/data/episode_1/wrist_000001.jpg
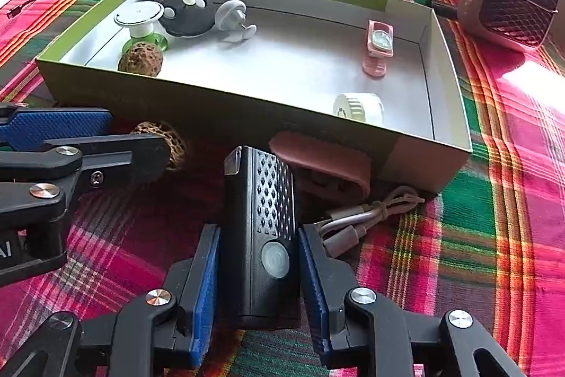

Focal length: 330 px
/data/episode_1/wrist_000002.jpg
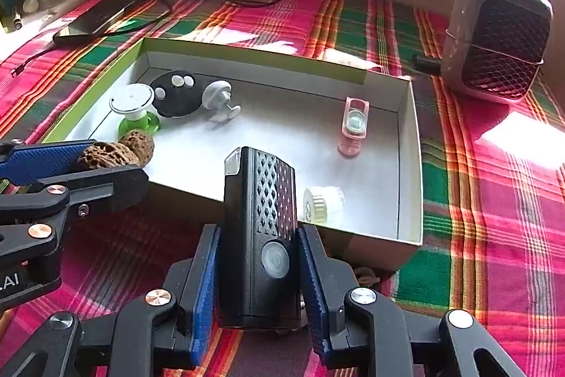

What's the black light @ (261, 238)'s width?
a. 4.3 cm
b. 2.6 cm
b
